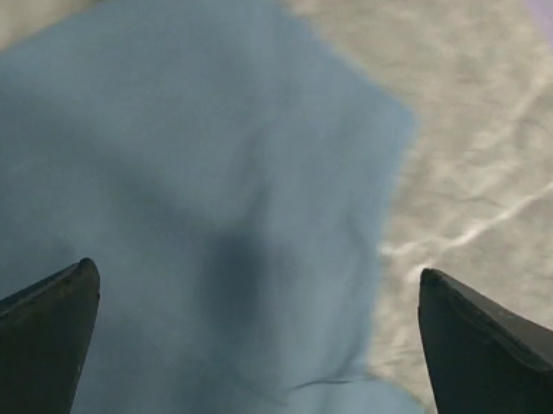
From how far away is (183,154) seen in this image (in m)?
0.199

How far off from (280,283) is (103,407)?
8.2cm

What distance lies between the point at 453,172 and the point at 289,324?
0.386 feet

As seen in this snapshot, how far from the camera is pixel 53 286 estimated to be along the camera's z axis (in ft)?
0.410

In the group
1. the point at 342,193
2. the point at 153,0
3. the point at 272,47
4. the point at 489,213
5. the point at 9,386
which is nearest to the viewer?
the point at 9,386

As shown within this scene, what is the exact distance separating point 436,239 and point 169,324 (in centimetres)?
14.5

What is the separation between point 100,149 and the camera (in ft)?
0.597

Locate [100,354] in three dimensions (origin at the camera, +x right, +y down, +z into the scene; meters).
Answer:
(-0.060, 0.051, 0.191)

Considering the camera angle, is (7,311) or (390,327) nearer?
(7,311)

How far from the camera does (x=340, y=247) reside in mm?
246

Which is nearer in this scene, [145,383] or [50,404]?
[50,404]

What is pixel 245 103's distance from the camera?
0.210 metres

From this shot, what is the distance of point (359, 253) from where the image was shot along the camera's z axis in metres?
0.252

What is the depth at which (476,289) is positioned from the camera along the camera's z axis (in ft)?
1.004

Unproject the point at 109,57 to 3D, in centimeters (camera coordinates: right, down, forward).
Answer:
(-5.4, -4.8, 18.0)

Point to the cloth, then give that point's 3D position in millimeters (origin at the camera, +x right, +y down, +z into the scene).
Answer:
[237,294], at (-15, 34, 219)

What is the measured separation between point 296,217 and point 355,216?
0.032 meters

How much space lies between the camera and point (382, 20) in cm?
24.3
